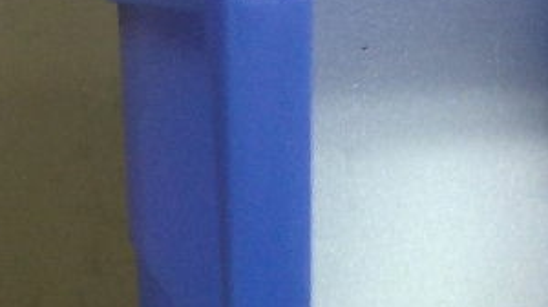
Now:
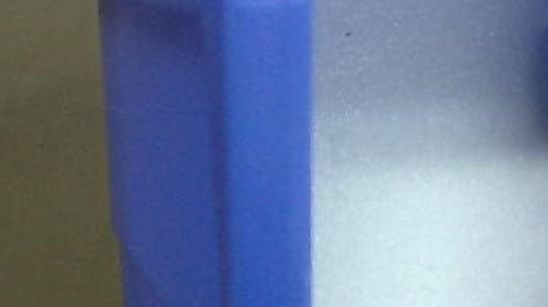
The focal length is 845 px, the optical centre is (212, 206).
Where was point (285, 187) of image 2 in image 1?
moved
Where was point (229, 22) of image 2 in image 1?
moved
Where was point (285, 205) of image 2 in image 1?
moved
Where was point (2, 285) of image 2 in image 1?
out of view
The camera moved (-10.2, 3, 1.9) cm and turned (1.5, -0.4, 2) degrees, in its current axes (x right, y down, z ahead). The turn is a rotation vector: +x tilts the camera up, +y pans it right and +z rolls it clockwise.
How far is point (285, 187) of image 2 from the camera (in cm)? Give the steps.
Same point in image 1: it moved, so can't triangulate
Estimated depth ~ 10.2 cm
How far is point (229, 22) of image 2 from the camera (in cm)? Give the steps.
Same point in image 1: it moved, so can't triangulate
Estimated depth ~ 9.5 cm
